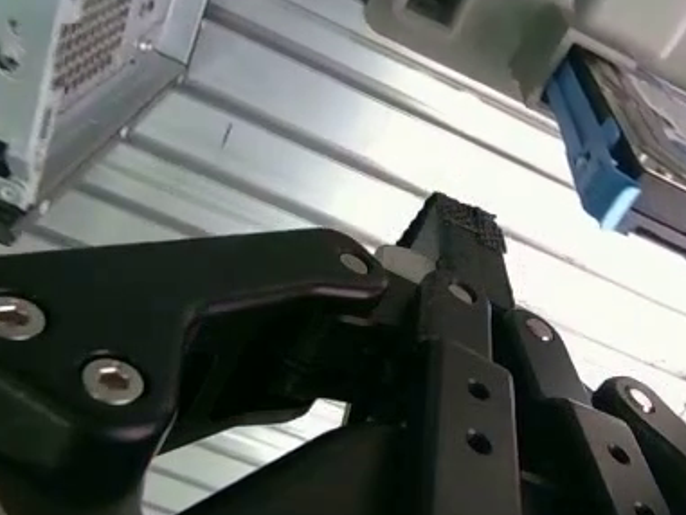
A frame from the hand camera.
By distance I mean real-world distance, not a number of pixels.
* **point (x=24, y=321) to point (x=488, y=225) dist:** 115 mm.
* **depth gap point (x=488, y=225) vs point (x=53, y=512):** 97 mm.
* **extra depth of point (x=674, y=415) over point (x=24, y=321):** 39 mm.
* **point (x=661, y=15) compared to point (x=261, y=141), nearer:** Point (x=661, y=15).
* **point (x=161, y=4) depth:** 321 mm.
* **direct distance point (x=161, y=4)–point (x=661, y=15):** 217 mm.
